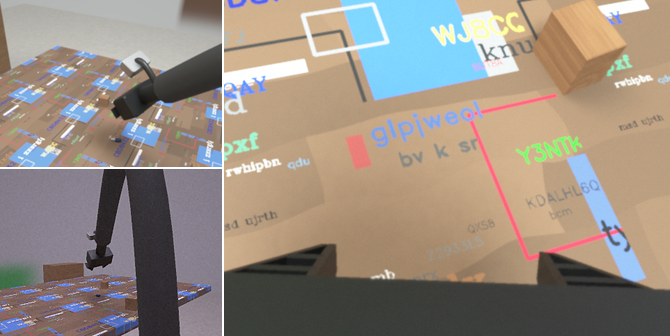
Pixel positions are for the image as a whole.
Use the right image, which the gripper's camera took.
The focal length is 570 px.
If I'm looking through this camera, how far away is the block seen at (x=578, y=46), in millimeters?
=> 306 millimeters
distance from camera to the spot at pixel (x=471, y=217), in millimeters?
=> 291 millimeters
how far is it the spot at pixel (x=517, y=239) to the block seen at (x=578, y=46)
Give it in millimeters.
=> 107 millimeters
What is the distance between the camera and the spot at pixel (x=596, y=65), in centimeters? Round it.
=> 32 centimeters
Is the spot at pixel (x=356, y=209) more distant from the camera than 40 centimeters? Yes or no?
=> No
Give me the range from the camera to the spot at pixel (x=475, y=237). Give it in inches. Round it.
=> 11 inches
